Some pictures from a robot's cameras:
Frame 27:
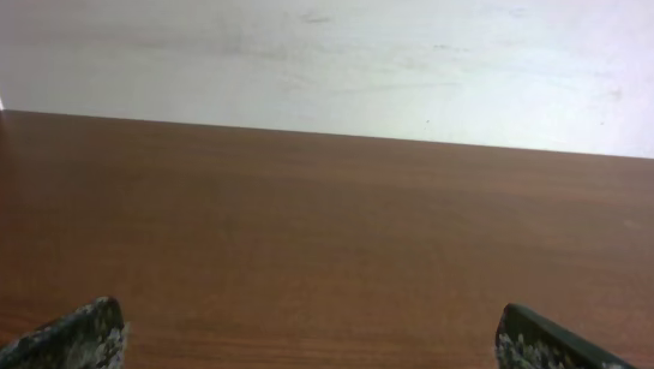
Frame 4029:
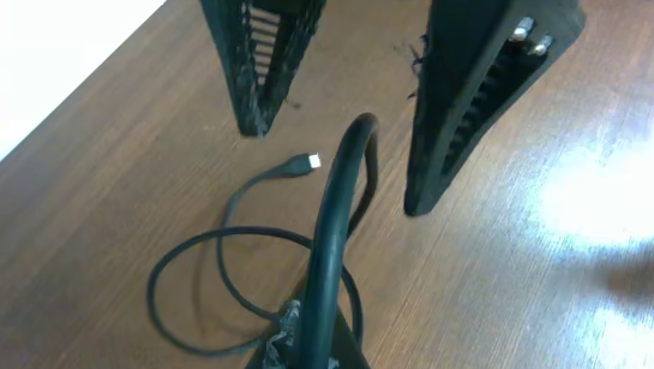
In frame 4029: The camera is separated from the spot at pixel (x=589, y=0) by 0.538m.
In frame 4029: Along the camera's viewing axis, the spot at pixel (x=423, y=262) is 0.391m out.
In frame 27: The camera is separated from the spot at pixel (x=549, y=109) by 0.597m.
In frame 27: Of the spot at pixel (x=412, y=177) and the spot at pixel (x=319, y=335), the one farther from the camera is the spot at pixel (x=412, y=177).
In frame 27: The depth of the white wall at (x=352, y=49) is 0.566m.
